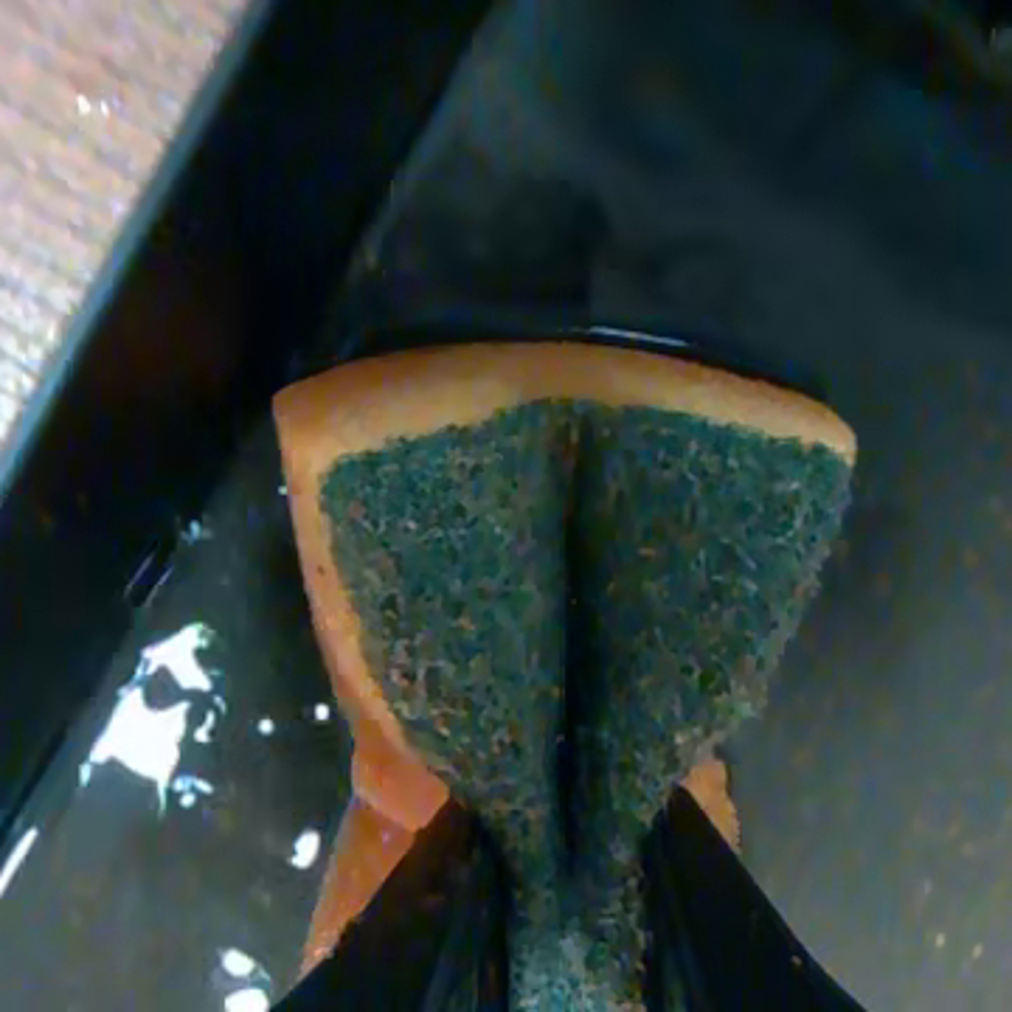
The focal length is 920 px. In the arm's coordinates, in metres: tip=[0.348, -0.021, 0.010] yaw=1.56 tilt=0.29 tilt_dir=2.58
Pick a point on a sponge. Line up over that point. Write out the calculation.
Sponge: pixel (484, 546)
Spot straight below the gripper: (542, 750)
Error right in the image ~ -0.008 m
Error up in the image ~ 0.032 m
Image right, in the arm's axes = (cos(yaw), sin(yaw)) = (cos(1.56), sin(1.56)) = (0.011, 1.000)
Image up, in the arm's axes = (-sin(yaw), cos(yaw)) = (-1.000, 0.011)
Move = error right * image right + error up * image up = -0.008 * (0.011, 1.000) + 0.032 * (-1.000, 0.011) = (-0.032, -0.008) m
Goal = tip + move = (0.348, -0.021) + (-0.032, -0.008) = (0.316, -0.029) m
Distance to move = sqrt((-0.032)**2 + (-0.008)**2) = 0.033 m
Lined up before the move (within 0.02 m)? 0.033 >= 0.02, so no
